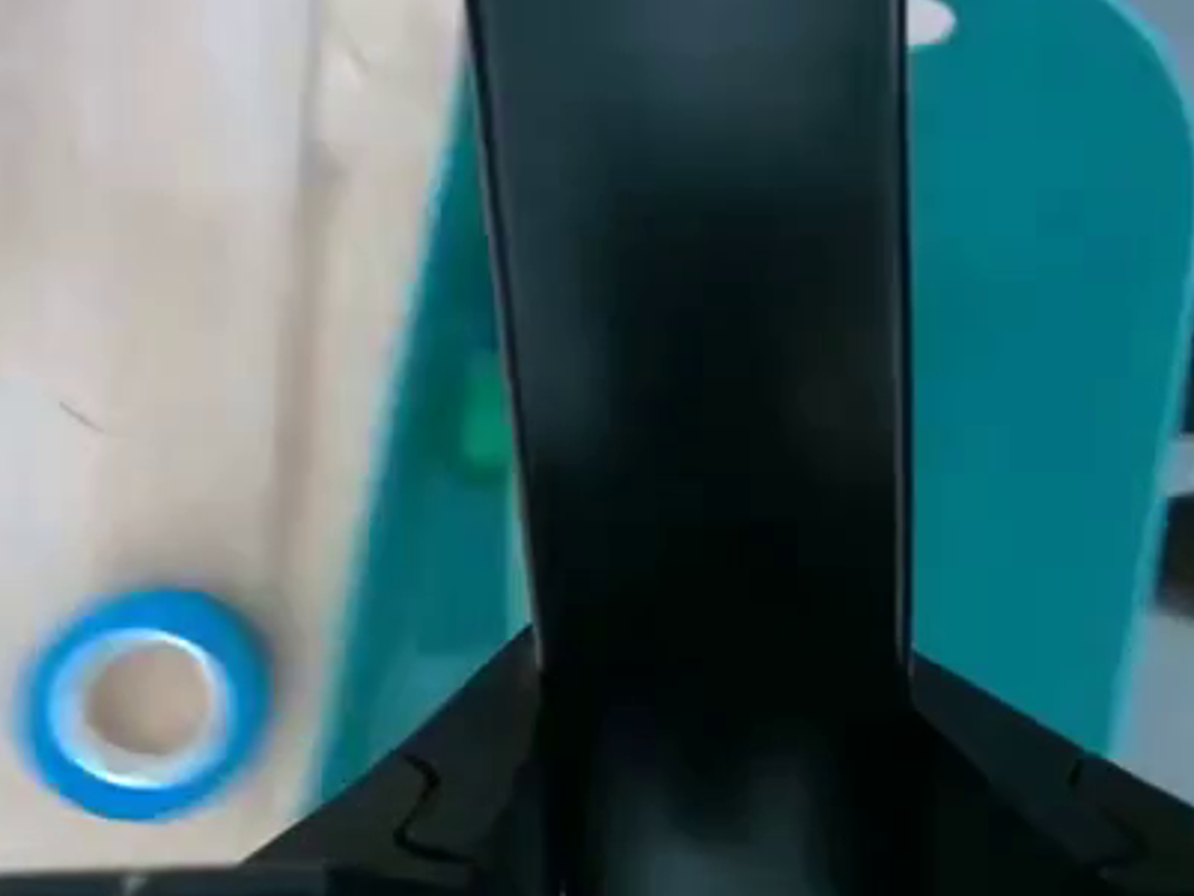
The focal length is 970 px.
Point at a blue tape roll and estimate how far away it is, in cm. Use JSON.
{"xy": [120, 784], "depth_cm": 26.1}
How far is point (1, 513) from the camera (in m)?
0.277
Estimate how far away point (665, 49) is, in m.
0.066
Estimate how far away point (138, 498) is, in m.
0.287
